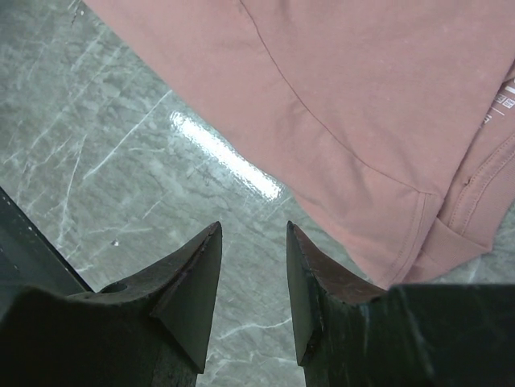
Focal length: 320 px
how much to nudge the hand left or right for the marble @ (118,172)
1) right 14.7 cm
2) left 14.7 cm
2
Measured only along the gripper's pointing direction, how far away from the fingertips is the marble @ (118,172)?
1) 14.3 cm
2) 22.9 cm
1
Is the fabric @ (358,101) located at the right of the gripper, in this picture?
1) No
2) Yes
2
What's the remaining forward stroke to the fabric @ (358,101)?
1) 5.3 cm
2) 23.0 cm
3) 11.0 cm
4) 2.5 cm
3
